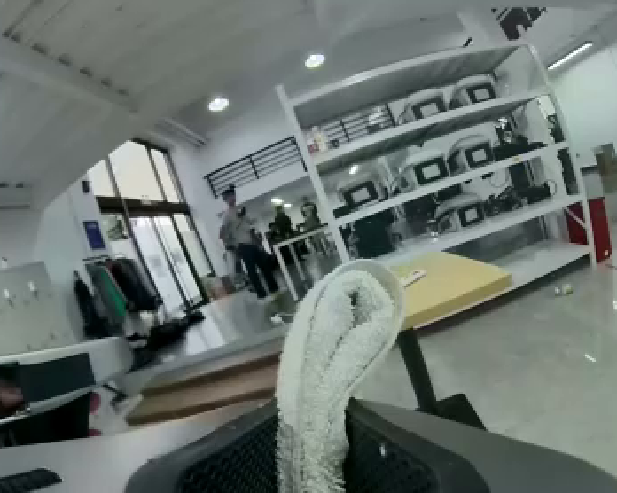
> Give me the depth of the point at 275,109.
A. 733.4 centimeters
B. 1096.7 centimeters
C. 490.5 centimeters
A
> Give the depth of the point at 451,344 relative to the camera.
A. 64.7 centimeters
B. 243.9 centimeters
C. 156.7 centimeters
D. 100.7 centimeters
C
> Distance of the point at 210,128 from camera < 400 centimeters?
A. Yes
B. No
B
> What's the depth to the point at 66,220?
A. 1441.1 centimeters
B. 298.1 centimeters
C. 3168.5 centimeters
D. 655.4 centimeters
B
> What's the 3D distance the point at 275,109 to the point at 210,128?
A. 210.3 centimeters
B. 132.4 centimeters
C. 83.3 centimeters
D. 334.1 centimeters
A
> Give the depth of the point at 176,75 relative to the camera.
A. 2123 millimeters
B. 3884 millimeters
A
